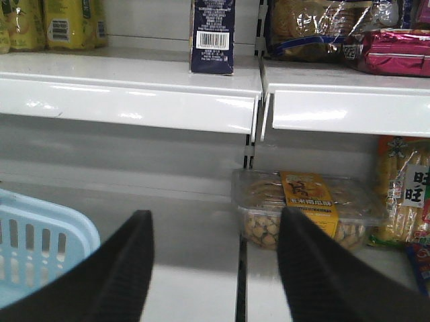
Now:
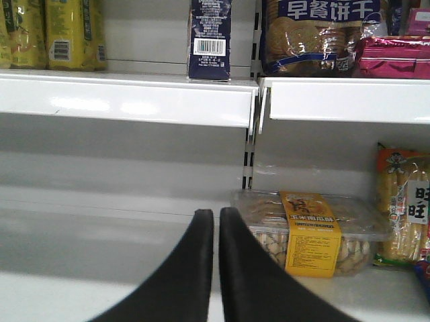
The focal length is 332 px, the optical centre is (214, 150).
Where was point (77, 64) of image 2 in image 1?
[77, 45]
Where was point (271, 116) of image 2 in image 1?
[273, 125]
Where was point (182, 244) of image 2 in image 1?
on the gripper
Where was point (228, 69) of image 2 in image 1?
[231, 63]
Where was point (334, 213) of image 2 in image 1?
[332, 197]
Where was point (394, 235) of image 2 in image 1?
[389, 219]
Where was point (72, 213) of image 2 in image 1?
[77, 187]
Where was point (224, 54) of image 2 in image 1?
[227, 48]
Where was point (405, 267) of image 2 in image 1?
[398, 248]
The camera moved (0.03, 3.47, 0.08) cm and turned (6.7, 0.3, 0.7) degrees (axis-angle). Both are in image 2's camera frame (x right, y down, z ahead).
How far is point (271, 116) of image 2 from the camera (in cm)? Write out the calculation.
In image 1: (273, 125)
Lens distortion: small
With the camera's turn undone = (273, 125) rotated by (-6.7, -0.3, -0.7) degrees = (271, 163)
Disparity in y = 163 - 116 = 47 px
Pixels from centre = 163 - 150 = 13 px
Depth = (focal length × move down - pixels from centre × move ahead) / disparity = (332 × 3.47 - 13 × 0.08) / 47 = (1152.04 - 1.04) / 47 = 1151 / 47 = 24.5 cm
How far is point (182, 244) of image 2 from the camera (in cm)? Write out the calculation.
In image 1: it moves with the camera, so can't triangulate
Depth by eye ≈ 9.0 cm
